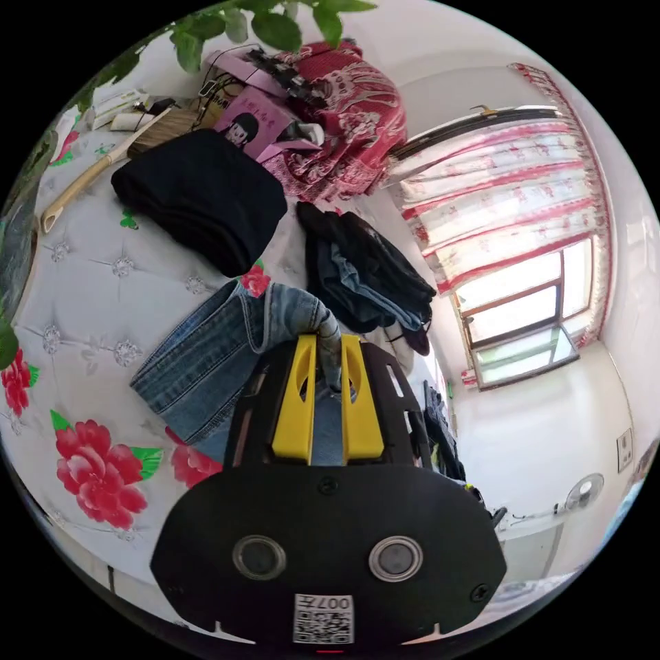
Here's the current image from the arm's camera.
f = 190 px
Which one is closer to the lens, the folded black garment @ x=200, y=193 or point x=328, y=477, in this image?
point x=328, y=477
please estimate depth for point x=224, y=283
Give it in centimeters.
around 28.4 centimeters
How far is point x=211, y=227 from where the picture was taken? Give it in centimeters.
around 20.4 centimeters
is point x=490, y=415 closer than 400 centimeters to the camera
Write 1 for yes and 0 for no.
1
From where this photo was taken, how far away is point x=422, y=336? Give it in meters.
around 0.627 meters
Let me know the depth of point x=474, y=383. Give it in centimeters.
around 209.8 centimeters
